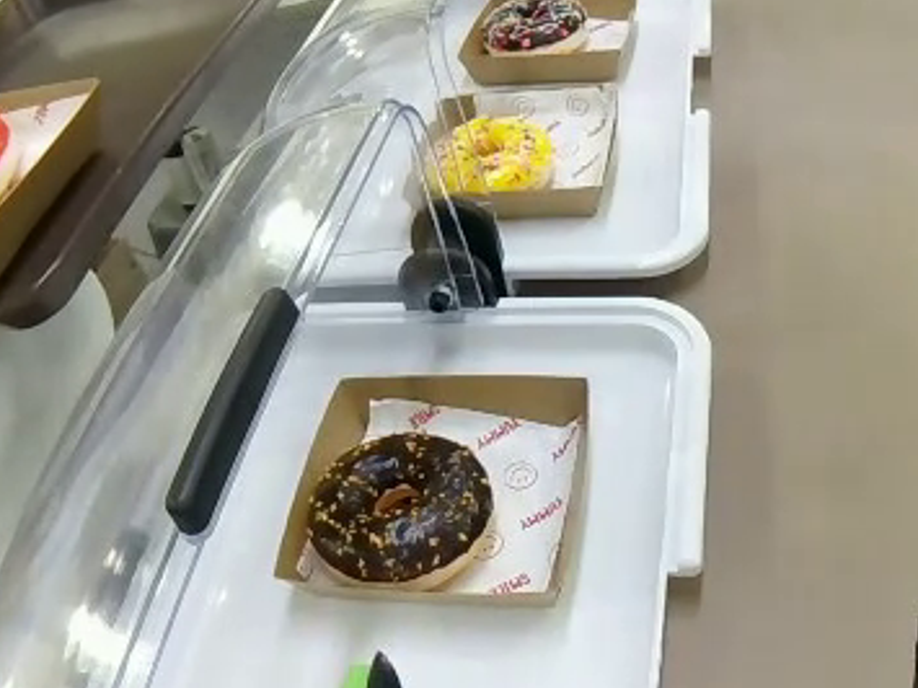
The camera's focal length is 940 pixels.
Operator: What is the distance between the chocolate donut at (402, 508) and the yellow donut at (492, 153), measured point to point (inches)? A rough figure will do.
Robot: They're about 12 inches apart.
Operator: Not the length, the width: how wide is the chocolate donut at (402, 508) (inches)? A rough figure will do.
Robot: I'd estimate 4 inches.
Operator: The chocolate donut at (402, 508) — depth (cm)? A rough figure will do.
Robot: Estimated at 45 centimetres.
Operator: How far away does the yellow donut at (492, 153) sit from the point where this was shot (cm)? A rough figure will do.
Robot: I'd estimate 66 centimetres.
